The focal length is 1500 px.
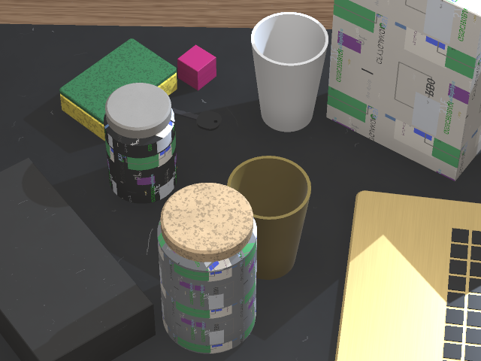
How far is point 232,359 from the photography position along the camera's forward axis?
1.342m

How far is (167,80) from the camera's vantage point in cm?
153.9

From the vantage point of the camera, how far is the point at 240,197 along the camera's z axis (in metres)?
1.274

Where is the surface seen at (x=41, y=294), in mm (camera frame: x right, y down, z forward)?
(-176, 101, 1329)

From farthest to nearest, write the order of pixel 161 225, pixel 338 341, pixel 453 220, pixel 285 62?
pixel 285 62, pixel 453 220, pixel 338 341, pixel 161 225

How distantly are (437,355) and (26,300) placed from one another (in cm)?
36.6

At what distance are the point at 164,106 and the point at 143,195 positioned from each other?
0.099 metres

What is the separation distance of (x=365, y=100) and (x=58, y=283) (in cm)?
36.2

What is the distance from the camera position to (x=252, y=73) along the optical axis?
157.9 cm

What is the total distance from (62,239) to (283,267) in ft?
0.672

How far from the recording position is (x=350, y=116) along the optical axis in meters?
1.512

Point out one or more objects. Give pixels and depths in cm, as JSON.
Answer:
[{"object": "sponge", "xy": [111, 76], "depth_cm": 153.2}, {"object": "cup", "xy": [288, 81], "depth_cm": 145.8}]

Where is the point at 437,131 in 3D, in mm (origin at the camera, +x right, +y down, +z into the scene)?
(190, -47, 1448)

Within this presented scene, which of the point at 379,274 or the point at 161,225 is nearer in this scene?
the point at 161,225

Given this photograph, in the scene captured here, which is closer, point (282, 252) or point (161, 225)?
point (161, 225)

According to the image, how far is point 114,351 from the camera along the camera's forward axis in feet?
4.375

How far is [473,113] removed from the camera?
142.6 cm

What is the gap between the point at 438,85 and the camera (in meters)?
1.405
